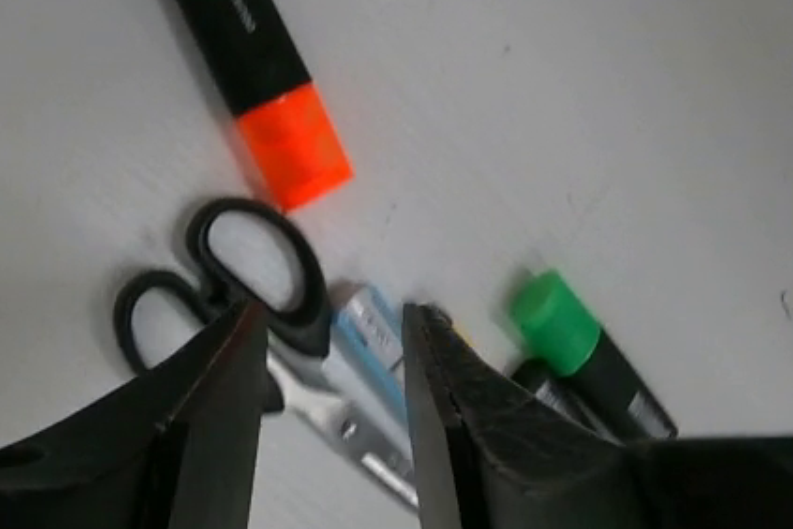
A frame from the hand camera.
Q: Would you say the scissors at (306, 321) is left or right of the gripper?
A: left
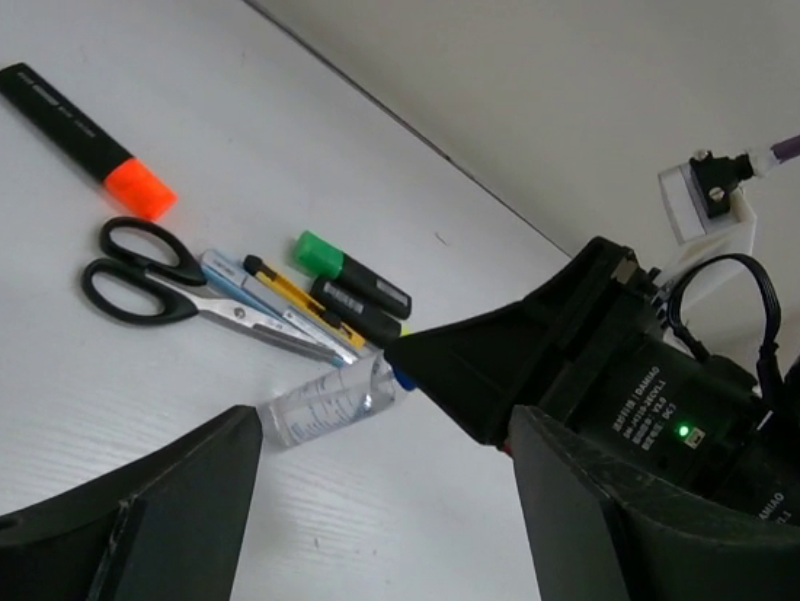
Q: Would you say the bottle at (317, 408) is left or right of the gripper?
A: left
